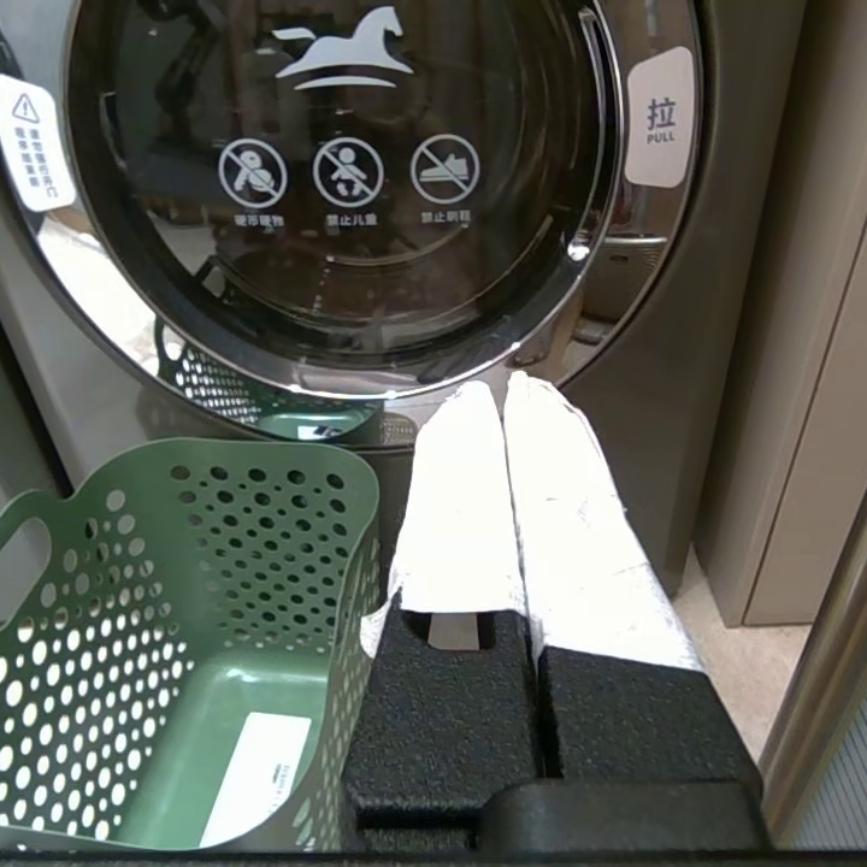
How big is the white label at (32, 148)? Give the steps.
Actual size ≈ 9.3 cm
Edges: (17, 80), (47, 210)
Size in pixels = √((47 - 17)² + (210 - 80)²) = 133 px
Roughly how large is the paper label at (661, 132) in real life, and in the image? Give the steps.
Actual size ≈ 9.3 cm
Edges: (660, 187), (664, 53)
Size in pixels = √((664 - 660)² + (187 - 53)²) = 134 px
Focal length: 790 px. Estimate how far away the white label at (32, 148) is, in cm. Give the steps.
Distance from the camera = focal length · actual size / size in pixels = 790 · 9.3 / 133 = 55.2 cm
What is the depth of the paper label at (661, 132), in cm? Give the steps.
Distance from the camera = focal length · actual size / size in pixels = 790 · 9.3 / 134 = 54.8 cm
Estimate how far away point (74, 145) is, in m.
0.58
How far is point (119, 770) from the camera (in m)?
0.75
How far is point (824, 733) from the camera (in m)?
0.42
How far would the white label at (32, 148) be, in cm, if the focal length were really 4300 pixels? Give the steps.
Distance from the camera = focal length · actual size / size in pixels = 4300 · 9.3 / 133 = 300.7 cm
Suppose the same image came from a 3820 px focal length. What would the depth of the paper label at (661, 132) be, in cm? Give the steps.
Distance from the camera = focal length · actual size / size in pixels = 3820 · 9.3 / 134 = 265.1 cm
